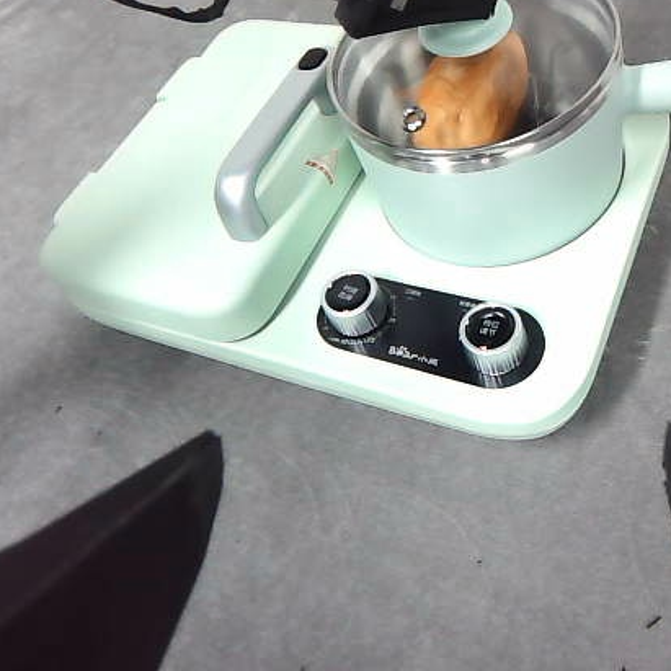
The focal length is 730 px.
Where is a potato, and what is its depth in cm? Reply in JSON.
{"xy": [471, 98], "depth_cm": 38.9}
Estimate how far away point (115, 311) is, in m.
0.45
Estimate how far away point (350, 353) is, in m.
0.40
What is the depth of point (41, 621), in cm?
7.6
